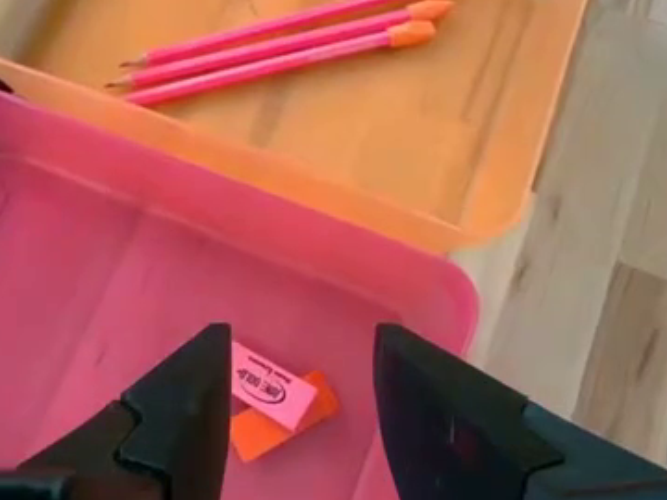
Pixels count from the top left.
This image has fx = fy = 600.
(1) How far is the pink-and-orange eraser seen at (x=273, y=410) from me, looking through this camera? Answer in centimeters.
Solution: Around 25.6 cm.
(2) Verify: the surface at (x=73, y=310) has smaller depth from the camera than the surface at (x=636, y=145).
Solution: yes
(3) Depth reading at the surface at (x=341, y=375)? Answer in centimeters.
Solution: It's roughly 28.0 cm from the lens.
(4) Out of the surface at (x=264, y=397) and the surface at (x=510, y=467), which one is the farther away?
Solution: It's the surface at (x=264, y=397).
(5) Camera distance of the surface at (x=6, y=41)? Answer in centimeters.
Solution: It's 28.2 cm away.
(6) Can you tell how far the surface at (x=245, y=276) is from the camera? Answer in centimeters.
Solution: I'd estimate 28.7 cm.
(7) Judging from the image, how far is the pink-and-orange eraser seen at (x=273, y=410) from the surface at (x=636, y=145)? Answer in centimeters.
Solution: It comes to 22.5 cm.
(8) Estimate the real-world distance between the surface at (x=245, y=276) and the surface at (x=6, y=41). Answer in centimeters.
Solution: 16.9 cm
